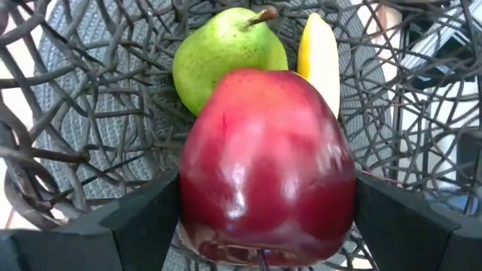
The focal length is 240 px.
Does the red apple have a width above 2 in? Yes or no?

yes

Does the pear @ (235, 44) need to move down or up in the image so that it reaches the red apple?

down

What depth direction, closer to the camera or farther from it, takes the pear to the red apple?

closer

